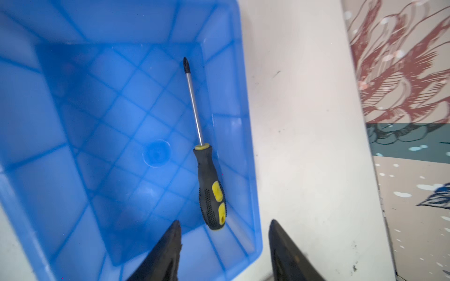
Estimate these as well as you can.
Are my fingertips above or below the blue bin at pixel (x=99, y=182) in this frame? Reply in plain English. In the frame, the fingertips are below the blue bin at pixel (x=99, y=182).
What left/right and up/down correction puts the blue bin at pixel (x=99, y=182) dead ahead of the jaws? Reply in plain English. The planar move that aligns the end effector with the blue bin is 101 mm to the left and 0 mm up.
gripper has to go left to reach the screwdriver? Yes
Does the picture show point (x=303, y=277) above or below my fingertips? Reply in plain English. In the picture, point (x=303, y=277) is below the fingertips.
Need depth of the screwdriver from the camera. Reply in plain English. The distance between the lens and the screwdriver is 145 mm.
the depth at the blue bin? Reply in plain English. The z-distance from the camera to the blue bin is 127 mm.
